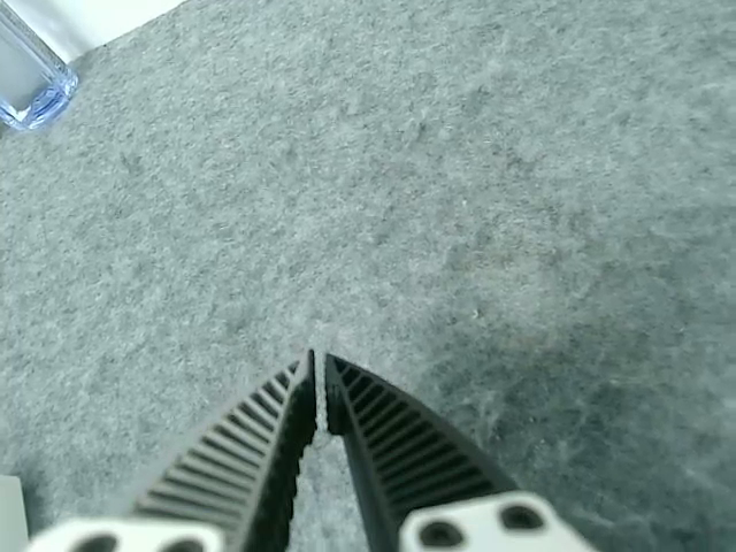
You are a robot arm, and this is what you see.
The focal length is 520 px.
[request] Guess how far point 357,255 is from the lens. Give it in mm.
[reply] Roughly 220 millimetres.
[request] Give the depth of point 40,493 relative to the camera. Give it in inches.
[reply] Roughly 8.6 inches.
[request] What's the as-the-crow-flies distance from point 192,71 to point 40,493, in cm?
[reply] Roughly 25.4 centimetres.
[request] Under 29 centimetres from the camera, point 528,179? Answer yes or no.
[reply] Yes.
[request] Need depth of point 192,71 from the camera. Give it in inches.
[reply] Roughly 13.2 inches.
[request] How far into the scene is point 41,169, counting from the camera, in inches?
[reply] Roughly 13.5 inches.
